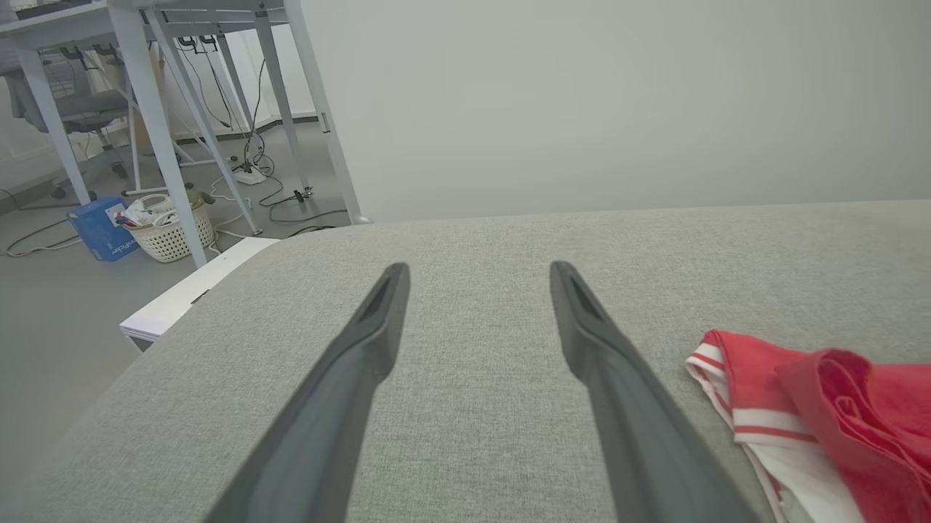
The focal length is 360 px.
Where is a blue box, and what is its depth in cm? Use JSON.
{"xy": [98, 229], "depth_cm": 125.4}
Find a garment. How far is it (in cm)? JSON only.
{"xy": [837, 406], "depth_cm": 14.0}
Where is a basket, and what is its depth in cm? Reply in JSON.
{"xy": [170, 233], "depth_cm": 117.6}
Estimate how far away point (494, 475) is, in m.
0.185
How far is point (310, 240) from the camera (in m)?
0.455
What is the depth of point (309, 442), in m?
0.057
